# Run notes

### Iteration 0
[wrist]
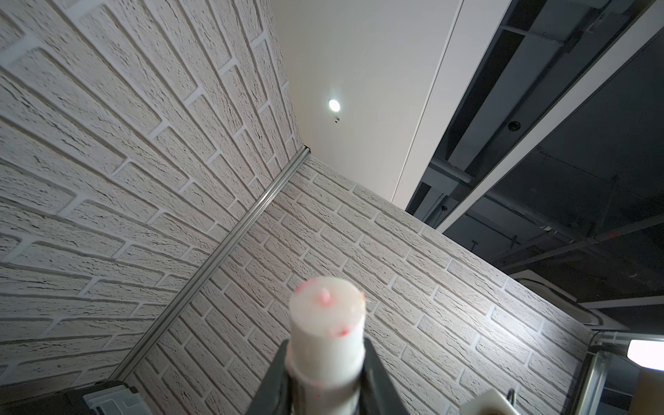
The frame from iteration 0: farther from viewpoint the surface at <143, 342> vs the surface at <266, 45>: The surface at <143, 342>.

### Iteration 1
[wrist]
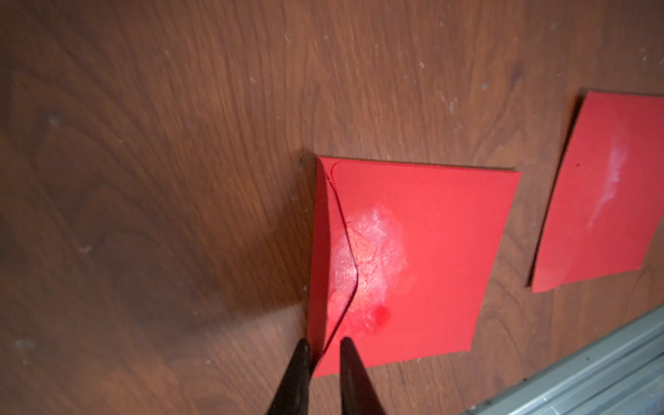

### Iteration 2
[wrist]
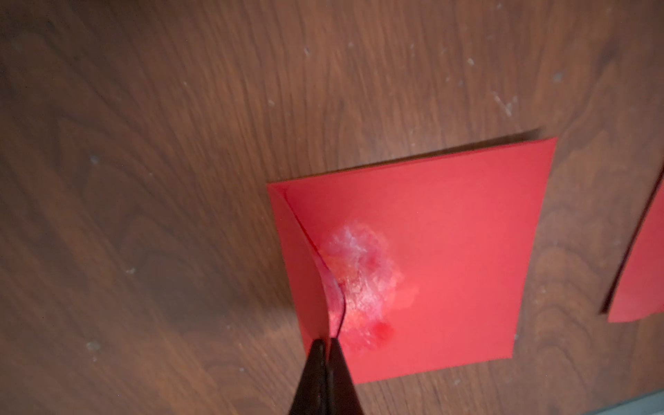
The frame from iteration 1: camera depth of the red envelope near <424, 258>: 11.9 cm.
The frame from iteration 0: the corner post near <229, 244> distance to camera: 75.5 cm.
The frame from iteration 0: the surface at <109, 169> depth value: 40.6 cm.
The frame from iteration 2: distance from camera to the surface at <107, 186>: 8.8 cm.
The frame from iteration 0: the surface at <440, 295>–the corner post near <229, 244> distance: 65.4 cm.
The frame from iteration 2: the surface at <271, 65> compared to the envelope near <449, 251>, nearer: The surface at <271, 65>.
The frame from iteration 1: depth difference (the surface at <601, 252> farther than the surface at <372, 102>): 6.2 cm.
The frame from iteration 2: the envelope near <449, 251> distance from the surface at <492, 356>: 7.7 cm.
